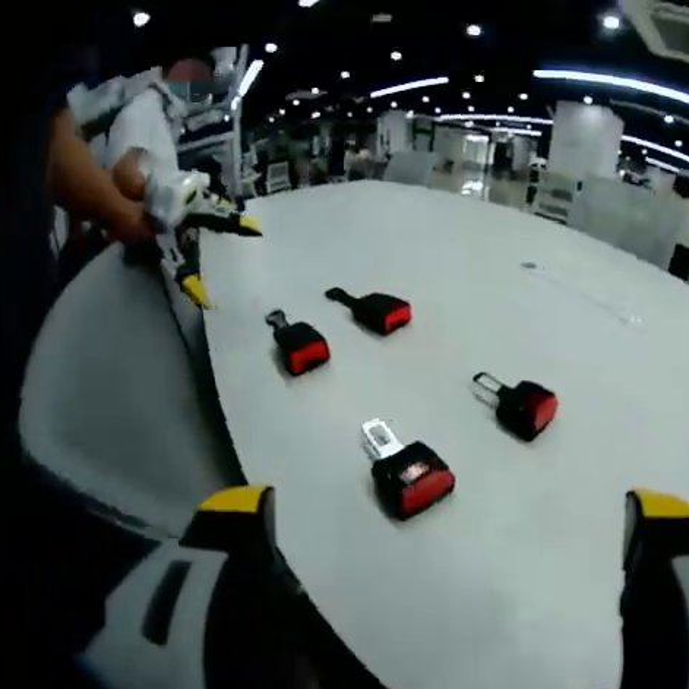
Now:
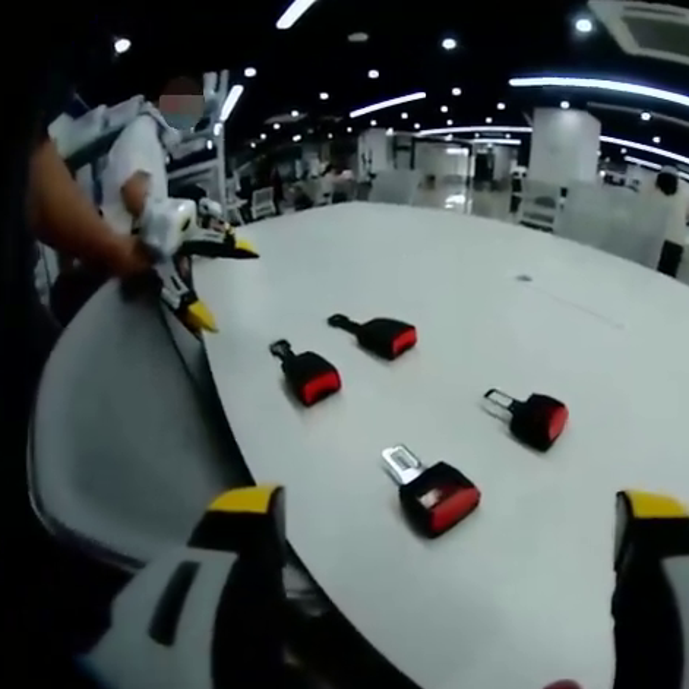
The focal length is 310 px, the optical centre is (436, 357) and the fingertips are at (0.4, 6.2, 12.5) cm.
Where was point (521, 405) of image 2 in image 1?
[509, 392]
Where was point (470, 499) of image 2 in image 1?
[444, 483]
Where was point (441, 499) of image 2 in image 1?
[414, 480]
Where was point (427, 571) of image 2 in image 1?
[397, 555]
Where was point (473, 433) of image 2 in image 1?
[458, 416]
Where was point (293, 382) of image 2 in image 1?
[283, 351]
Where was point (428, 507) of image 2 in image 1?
[400, 488]
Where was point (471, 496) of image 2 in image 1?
[445, 480]
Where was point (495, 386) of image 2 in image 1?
[485, 370]
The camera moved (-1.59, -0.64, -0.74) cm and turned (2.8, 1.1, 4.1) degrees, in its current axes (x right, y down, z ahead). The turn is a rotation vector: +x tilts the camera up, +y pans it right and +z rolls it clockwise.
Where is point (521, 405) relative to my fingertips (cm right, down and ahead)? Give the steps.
Match in image 1: (509, 392)
Lens distortion: small
Corrected for the turn = (509, 392) rotated by (-2.8, -1.1, -4.1) degrees = (506, 402)
Shift in x = 506 − 521 = -15 px
Pixels from centre = 506 − 436 = 70 px
Depth = (focal length × move right − pixels from centre × move ahead) / shift = (310 × (-1.59) − 70 × (-0.74)) / (-15) = (-492.9 − (-51.8)) / (-15) = -441.1 / (-15) = 29.4 cm
Right of the camera ≈ 8.4 cm
Down from the camera ≈ 4.8 cm
From the fingertips = (right, down, depth) − fingertips = (8.4, 4.8, 29.4) − (0.4, 6.2, 12.5) = (8.0, -1.4, 16.9) cm
Is that point where the fingertips would close? no
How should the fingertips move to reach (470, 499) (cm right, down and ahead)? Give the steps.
Match in image 1: (444, 483)
Lens distortion: small
Corrected for the turn = (444, 483) rotated by (-2.8, -1.1, -4.1) degrees = (448, 500)
Shift in x = 448 − 470 = -22 px
Pixels from centre = 448 − 436 = 12 px
Depth = (focal length × move right − pixels from centre × move ahead) / shift = (310 × (-1.59) − 12 × (-0.74)) / (-22) = (-492.9 − (-8.88)) / (-22) = -484.02 / (-22) = 22.0 cm
Right of the camera ≈ 2.6 cm
Down from the camera ≈ 11.0 cm
From the fingertips = (right, down, depth) − fingertips = (2.6, 11.0, 22.0) − (0.4, 6.2, 12.5) = (2.2, 4.8, 9.5) cm
Is that point where the fingertips would close? no
